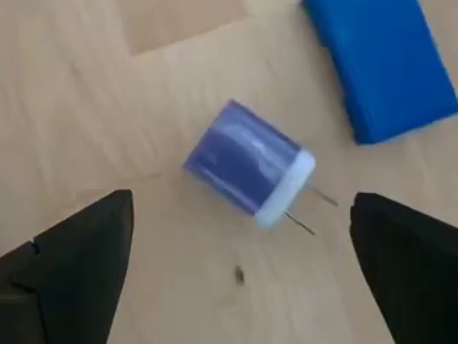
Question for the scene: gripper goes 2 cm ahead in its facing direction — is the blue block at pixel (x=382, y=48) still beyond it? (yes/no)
Yes
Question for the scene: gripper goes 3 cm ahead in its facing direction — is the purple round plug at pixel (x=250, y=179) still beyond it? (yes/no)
No
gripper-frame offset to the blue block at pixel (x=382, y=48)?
5.2 cm to the right, then 3.4 cm up, then 4.7 cm forward
